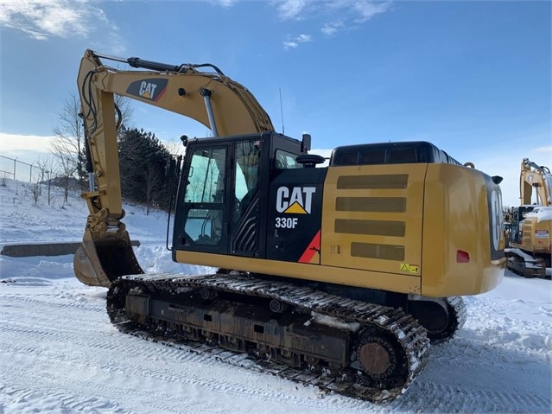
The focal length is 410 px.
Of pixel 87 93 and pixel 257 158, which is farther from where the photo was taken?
pixel 87 93

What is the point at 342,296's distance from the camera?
482 centimetres

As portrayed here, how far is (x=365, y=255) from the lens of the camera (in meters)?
4.12

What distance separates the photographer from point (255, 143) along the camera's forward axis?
16.3ft

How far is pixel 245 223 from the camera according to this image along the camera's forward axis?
16.1 ft

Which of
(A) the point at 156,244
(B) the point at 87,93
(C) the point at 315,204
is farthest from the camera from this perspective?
(A) the point at 156,244

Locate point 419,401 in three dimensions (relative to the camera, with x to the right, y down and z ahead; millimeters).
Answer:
(1380, 1870, 3949)

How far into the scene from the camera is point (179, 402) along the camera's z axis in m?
3.72

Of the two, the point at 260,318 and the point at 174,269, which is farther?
the point at 174,269

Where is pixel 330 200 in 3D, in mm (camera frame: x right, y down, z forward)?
(578, -64, 4363)

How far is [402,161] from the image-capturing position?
166 inches

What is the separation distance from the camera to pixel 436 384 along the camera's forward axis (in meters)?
4.38

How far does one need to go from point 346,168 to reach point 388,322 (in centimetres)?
162

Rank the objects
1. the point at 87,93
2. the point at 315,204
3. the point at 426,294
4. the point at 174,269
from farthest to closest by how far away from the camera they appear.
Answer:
the point at 174,269 → the point at 87,93 → the point at 315,204 → the point at 426,294

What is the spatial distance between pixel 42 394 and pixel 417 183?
3.90 metres

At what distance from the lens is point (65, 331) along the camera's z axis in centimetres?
559

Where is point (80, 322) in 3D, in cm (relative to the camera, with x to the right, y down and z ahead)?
(-288, 171, 605)

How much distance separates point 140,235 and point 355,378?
19.3m

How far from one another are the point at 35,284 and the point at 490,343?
28.2 ft

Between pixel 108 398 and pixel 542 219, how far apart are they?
15540 mm

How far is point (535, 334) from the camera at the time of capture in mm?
5930

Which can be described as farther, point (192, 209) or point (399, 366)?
point (192, 209)

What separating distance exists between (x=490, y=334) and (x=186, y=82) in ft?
19.6
